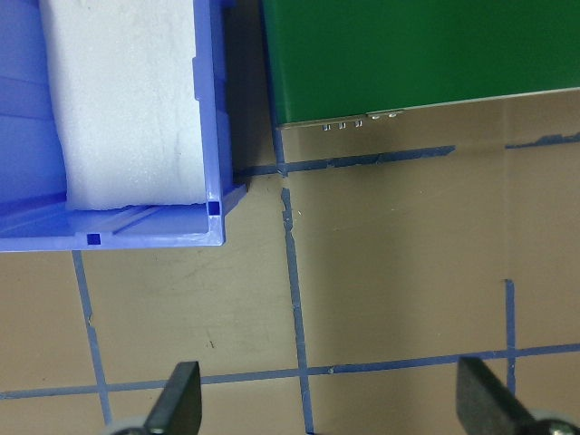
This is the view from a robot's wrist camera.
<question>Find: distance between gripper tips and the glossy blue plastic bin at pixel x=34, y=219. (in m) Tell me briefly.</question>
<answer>About 0.326 m straight-line.</answer>
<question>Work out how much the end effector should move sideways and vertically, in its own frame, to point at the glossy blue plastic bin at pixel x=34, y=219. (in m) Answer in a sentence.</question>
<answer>To line the gripper up with the glossy blue plastic bin at pixel x=34, y=219 in its own frame, it should move 0.243 m left and 0.033 m up.</answer>
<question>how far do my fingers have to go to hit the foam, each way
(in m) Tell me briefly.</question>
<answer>0.174 m left, 0.135 m up and 0.257 m forward, gripper frame.</answer>
